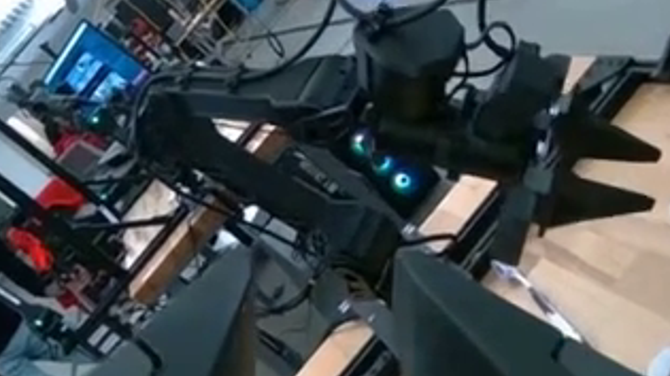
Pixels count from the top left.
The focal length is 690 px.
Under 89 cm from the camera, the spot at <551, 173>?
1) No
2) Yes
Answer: 2
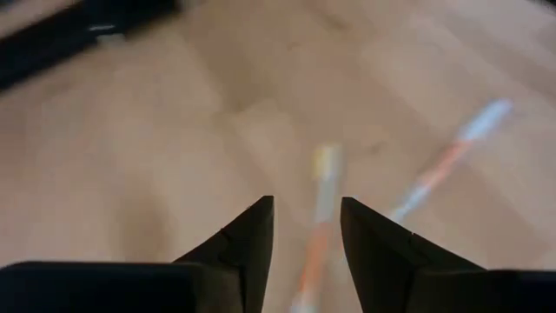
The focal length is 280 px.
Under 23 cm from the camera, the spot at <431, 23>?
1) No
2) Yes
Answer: 1
